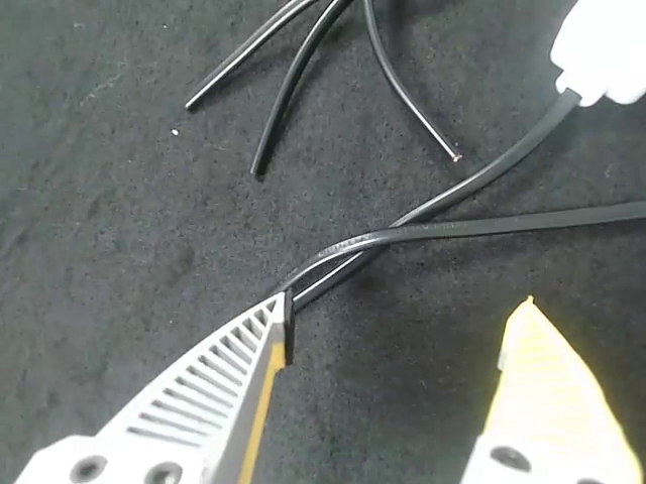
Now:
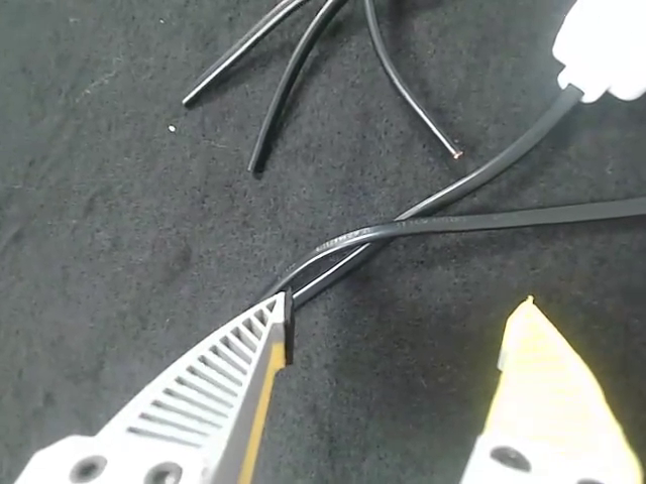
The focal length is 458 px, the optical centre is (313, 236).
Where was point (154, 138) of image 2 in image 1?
[158, 142]
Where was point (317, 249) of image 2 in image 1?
[319, 254]
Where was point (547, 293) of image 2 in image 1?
[547, 295]
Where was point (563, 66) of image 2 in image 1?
[561, 70]
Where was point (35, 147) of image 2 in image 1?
[40, 150]
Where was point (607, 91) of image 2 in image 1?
[604, 95]
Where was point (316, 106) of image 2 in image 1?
[317, 110]
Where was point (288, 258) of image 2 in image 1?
[289, 260]
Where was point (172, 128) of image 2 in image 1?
[175, 132]
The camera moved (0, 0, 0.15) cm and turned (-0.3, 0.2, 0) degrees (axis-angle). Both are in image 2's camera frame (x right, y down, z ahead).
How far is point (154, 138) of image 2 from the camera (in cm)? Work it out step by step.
Match in image 1: (158, 142)
Lens distortion: small
With the camera's turn undone = (158, 142) rotated by (0.3, -0.2, 0) degrees = (156, 139)
Parallax in x = 156 − 154 = 2 px, too small to triangulate
Depth by eye ≈ 16.4 cm
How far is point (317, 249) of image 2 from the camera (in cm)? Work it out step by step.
Match in image 1: (319, 254)
Lens distortion: small
With the camera's turn undone = (319, 254) rotated by (0.3, -0.2, 0) degrees = (317, 252)
Parallax in y = 252 − 249 = 3 px, too small to triangulate
Depth by eye ≈ 14.5 cm
